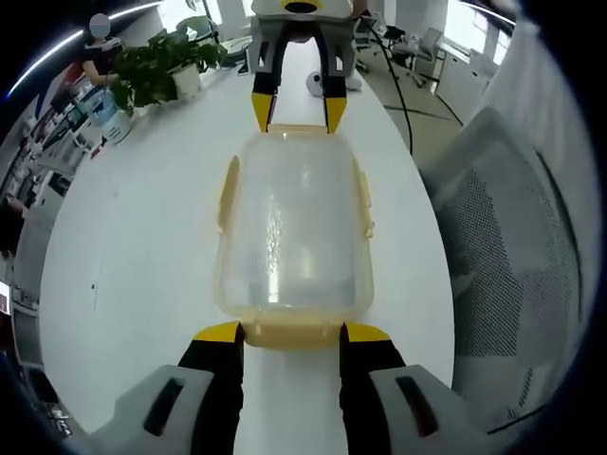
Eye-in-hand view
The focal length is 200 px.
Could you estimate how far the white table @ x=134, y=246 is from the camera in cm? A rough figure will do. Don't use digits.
twenty-five centimetres

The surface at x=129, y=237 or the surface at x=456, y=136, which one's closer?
the surface at x=456, y=136

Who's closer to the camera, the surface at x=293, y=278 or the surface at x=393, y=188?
the surface at x=293, y=278

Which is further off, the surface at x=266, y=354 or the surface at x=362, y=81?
the surface at x=362, y=81

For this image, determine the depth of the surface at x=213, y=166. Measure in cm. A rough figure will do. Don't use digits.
thirty centimetres

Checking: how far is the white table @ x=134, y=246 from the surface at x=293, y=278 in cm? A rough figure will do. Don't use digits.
twenty-eight centimetres

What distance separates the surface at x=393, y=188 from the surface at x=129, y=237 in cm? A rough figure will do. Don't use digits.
forty-four centimetres

